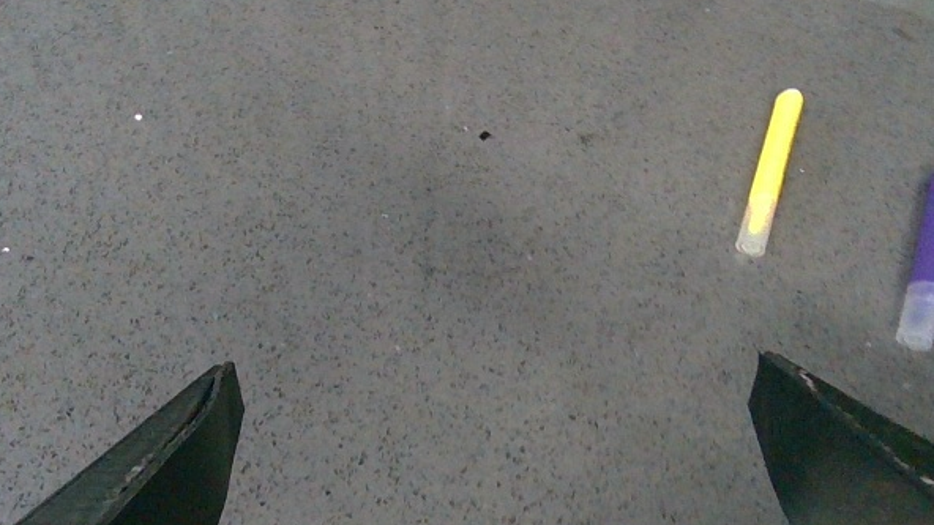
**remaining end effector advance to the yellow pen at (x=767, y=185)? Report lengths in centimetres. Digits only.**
26.2

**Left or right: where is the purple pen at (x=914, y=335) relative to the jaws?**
right

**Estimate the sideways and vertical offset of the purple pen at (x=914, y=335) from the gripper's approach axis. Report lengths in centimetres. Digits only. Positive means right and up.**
[24.3, -13.0]

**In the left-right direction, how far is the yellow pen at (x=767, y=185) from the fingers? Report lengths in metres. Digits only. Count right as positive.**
0.192

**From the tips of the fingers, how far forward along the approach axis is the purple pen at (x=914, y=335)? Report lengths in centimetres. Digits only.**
18.0

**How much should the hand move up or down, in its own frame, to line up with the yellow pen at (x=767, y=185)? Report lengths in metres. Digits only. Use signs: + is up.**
-0.082

